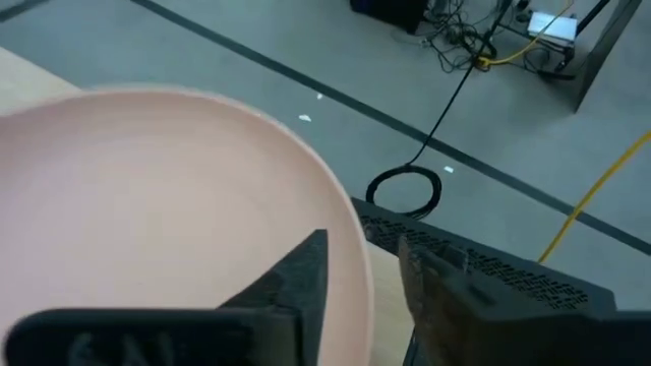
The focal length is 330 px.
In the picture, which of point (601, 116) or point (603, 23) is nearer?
point (601, 116)

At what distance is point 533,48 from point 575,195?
112.6 centimetres

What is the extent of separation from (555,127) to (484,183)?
73.3 cm

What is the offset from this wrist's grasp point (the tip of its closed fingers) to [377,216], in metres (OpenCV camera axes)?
(0.121, 0.063, 0.774)

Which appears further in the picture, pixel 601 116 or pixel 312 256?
pixel 601 116

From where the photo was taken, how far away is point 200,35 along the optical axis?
1.787 metres

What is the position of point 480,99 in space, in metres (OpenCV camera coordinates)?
(0.887, -0.503, 1.923)

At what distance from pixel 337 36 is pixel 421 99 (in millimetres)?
646

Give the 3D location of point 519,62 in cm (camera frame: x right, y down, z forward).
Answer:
(127.0, -81.9, 218.7)

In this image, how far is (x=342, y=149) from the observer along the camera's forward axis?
5.071 ft

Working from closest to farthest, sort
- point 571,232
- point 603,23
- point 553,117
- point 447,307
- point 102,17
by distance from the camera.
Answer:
point 447,307, point 571,232, point 102,17, point 553,117, point 603,23

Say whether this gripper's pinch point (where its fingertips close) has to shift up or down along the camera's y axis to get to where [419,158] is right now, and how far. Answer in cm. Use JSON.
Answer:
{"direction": "up", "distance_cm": 15.1}

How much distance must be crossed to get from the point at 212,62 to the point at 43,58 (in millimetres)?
741

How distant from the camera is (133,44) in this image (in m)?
1.661

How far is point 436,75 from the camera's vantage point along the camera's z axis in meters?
1.964

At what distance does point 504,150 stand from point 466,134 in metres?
0.212

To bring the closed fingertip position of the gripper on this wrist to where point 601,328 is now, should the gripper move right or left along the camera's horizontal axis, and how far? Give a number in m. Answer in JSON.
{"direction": "right", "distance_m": 0.019}

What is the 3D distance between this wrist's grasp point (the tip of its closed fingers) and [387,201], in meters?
1.273

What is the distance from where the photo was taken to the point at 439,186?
1253mm

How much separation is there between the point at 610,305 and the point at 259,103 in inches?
57.25

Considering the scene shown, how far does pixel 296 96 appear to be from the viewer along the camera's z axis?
1.671 m

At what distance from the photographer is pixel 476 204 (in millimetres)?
1511

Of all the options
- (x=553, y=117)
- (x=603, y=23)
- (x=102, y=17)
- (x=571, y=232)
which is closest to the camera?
(x=571, y=232)

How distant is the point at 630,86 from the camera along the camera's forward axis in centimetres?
228.6

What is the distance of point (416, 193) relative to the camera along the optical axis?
4.620ft

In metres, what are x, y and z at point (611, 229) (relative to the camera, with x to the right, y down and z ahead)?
(1.355, 0.209, 1.569)
